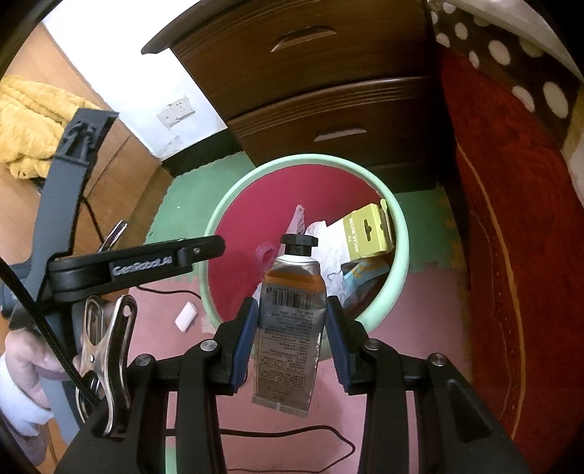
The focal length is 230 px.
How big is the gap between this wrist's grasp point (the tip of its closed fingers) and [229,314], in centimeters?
16.0

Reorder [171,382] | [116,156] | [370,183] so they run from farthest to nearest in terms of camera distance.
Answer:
[116,156]
[370,183]
[171,382]

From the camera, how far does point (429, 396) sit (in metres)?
0.051

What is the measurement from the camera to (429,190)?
1.538ft

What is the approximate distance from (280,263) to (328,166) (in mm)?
198

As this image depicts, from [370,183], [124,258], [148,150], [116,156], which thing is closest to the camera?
[124,258]

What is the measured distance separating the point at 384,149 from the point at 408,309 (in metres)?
0.318

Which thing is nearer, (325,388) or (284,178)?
(284,178)

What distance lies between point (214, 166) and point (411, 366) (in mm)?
992

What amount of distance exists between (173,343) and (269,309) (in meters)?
0.604

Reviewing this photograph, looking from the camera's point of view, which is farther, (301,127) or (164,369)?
(301,127)

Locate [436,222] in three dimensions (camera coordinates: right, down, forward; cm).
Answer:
(32.2, -4.9, 42.7)

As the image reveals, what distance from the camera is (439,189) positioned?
0.457 metres

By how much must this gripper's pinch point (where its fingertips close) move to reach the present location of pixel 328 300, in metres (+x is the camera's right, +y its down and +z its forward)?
(0.017, -0.008, -0.018)

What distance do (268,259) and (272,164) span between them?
17.1 centimetres

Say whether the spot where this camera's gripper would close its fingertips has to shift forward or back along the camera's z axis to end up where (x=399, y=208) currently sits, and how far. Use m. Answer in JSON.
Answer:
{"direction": "forward", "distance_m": 0.070}

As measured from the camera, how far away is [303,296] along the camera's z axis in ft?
0.344

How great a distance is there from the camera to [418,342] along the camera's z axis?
1.103 ft

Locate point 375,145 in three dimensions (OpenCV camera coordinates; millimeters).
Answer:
(163, -195, 390)

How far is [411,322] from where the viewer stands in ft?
1.181

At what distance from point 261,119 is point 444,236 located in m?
0.443

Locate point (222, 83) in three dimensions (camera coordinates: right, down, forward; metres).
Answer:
(-0.120, -0.274, 0.296)

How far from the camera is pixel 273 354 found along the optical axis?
11.0 centimetres

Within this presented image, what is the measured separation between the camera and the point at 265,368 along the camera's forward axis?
112 millimetres

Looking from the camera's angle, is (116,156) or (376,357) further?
(116,156)

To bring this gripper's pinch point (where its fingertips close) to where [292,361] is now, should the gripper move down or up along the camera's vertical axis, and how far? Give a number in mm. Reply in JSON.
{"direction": "down", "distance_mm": 25}

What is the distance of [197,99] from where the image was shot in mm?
651
